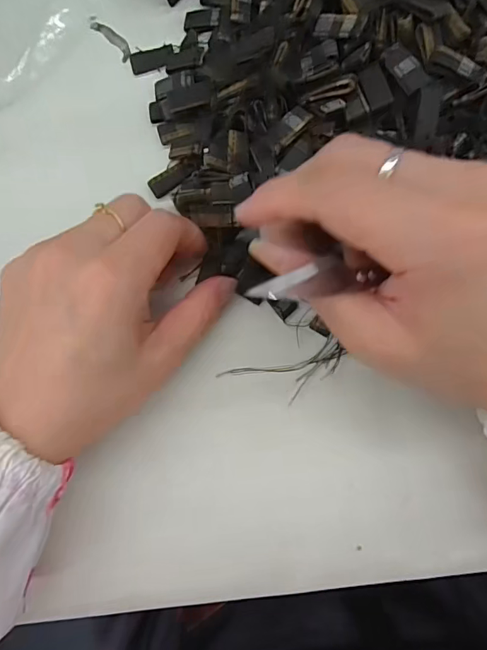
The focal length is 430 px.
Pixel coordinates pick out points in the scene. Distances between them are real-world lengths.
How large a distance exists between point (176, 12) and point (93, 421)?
221 mm

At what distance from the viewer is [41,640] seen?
1.518ft

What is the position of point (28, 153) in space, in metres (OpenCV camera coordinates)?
(-0.124, -0.098, 0.242)

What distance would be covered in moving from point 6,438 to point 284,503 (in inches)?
4.93

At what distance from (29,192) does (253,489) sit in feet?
0.684

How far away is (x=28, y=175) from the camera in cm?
24.5

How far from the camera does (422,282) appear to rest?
124 millimetres

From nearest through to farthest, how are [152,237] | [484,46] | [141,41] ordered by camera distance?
[152,237]
[484,46]
[141,41]

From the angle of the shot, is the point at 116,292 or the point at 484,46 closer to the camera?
the point at 116,292

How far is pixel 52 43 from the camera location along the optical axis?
0.779 feet

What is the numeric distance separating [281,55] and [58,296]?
0.148 metres

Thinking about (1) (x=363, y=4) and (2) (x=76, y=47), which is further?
(2) (x=76, y=47)

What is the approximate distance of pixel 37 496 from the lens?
15.1 centimetres

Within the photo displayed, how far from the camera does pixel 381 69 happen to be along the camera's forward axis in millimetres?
197

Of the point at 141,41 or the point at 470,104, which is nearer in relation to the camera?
the point at 470,104

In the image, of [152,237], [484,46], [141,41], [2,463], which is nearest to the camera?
[2,463]

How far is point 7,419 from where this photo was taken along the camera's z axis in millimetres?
149

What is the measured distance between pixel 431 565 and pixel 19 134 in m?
0.301

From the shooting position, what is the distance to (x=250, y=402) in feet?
0.677

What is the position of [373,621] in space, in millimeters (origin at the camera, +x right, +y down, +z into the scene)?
(84, 194, 281)

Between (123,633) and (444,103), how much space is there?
1.471ft

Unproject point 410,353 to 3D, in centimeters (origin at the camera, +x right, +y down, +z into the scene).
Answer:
(5.1, 0.9, 13.7)

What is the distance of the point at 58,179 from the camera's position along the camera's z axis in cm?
25.8
